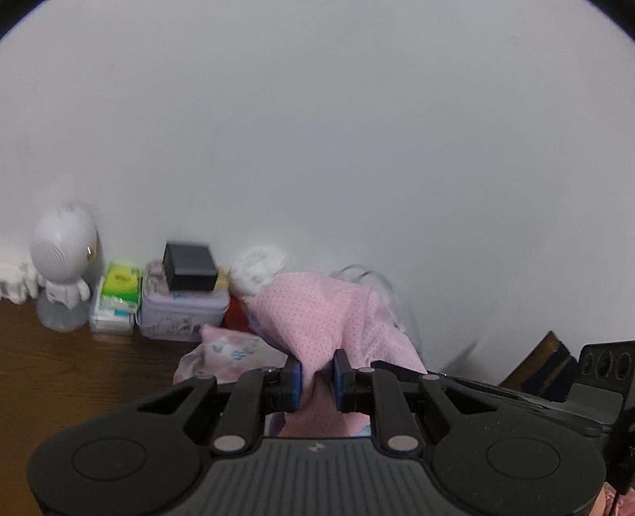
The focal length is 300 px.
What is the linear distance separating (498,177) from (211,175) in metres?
0.478

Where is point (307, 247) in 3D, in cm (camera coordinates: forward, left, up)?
(39.1, 1.3, 5.0)

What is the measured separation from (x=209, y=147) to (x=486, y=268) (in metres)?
0.648

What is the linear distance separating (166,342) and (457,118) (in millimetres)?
485

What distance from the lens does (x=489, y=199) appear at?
47.1 cm

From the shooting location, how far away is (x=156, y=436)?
0.056m

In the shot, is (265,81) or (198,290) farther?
(198,290)

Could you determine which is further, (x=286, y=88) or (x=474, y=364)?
(x=474, y=364)

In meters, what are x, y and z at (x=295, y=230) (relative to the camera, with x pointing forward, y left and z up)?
(0.365, 0.027, 0.069)

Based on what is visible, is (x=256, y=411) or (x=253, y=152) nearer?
(x=256, y=411)

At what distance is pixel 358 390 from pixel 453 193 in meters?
0.430

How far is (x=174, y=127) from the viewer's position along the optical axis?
0.228m

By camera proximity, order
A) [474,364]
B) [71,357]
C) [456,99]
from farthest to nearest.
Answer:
[474,364] > [456,99] > [71,357]

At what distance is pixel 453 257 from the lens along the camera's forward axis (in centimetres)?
54.1

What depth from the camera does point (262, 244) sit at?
14.17 inches

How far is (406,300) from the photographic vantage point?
571mm

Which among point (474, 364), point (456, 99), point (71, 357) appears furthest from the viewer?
point (474, 364)

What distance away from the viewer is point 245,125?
25.6 centimetres

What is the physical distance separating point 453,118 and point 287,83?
0.777ft

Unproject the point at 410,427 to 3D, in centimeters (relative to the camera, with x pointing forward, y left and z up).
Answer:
(6.5, -2.3, -3.5)

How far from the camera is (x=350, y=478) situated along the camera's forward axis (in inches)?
1.91

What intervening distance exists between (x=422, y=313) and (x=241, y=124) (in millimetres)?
544

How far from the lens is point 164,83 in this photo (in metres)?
0.195
